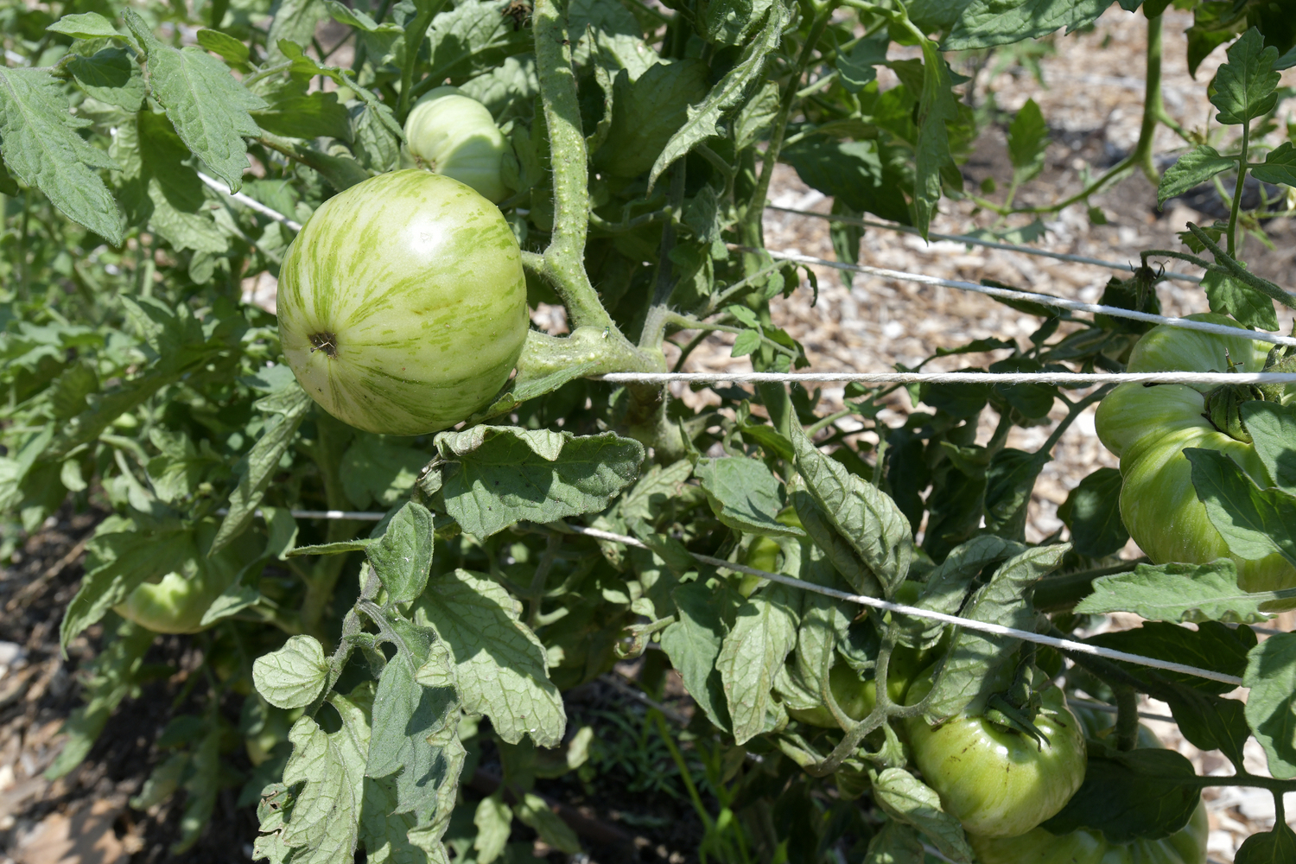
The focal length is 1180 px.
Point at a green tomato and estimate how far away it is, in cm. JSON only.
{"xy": [403, 303], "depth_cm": 31.3}
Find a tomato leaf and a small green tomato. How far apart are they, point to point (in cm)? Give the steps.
Tomato leaf: at (416, 721), depth ≈ 31.1 cm
Small green tomato: at (458, 140), depth ≈ 39.8 cm
Gap across the image ≈ 17.5 cm
Depth gap = 39.8 − 31.1 = 8.7 cm
Distance = √(gap across the image² + depth gap²) = √(17.5² + 8.7²) = 19.5 cm
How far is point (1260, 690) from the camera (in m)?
0.300
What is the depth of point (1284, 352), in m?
0.348
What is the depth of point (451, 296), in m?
0.315
